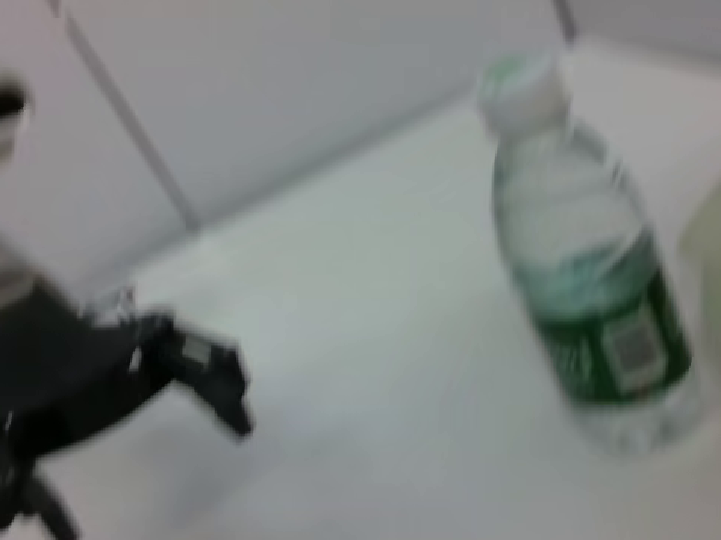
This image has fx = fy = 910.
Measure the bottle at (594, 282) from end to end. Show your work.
Actual span ≈ 17.6 cm
Edge pixels: (498, 64), (665, 442)
Span in pixels = sqrt((665 - 498)^2 + (442 - 64)^2) = 413 px
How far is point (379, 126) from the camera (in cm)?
88.4
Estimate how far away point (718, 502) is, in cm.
36.2
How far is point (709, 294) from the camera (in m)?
0.400
